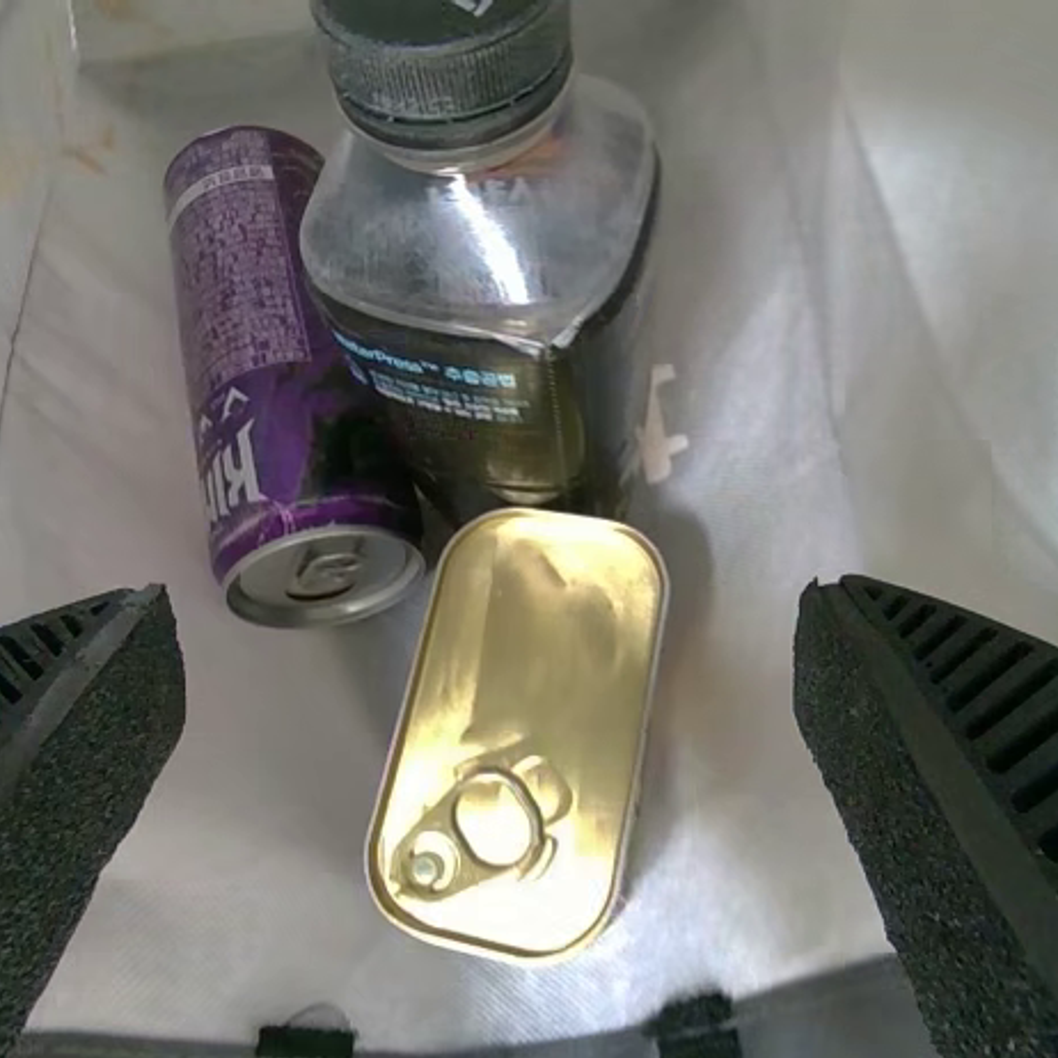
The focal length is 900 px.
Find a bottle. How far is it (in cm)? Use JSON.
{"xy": [477, 227], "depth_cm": 14.3}
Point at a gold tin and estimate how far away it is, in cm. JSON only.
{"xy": [509, 795], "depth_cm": 19.3}
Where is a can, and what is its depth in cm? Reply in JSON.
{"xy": [305, 479], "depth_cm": 21.8}
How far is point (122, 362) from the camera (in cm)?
30.3
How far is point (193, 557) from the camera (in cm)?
27.3
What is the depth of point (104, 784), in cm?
9.5
